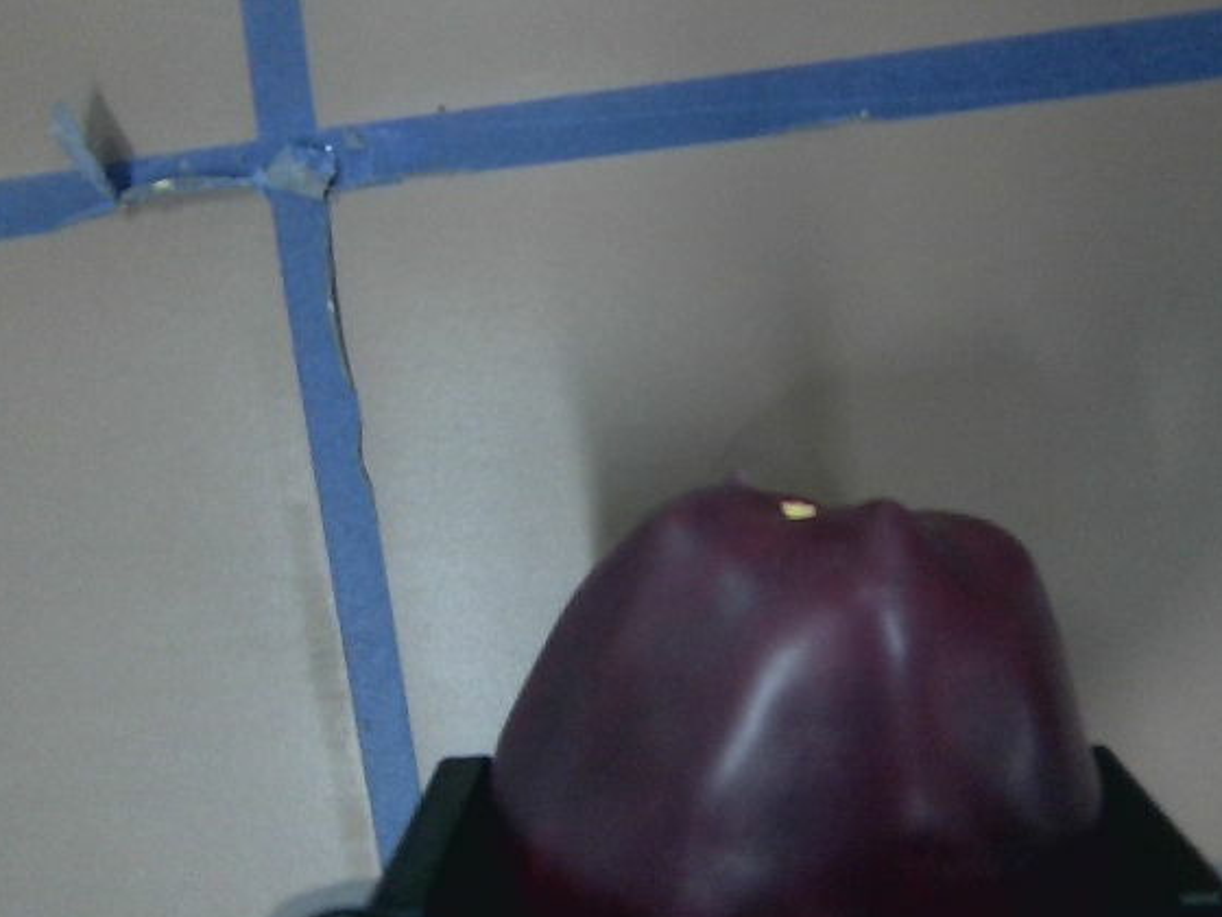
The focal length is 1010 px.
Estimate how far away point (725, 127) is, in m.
0.159
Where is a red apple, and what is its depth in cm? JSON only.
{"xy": [793, 723], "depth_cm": 13.8}
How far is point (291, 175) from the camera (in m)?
0.167
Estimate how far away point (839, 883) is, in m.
0.134
